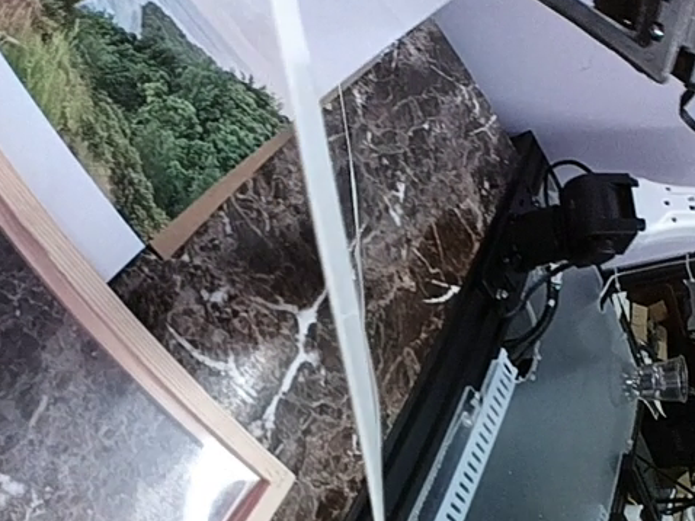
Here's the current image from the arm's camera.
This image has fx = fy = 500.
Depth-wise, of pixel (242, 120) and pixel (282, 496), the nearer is pixel (282, 496).
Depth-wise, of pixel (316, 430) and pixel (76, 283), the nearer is pixel (76, 283).
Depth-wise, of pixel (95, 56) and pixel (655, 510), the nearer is pixel (95, 56).
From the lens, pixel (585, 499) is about 0.578 meters away.
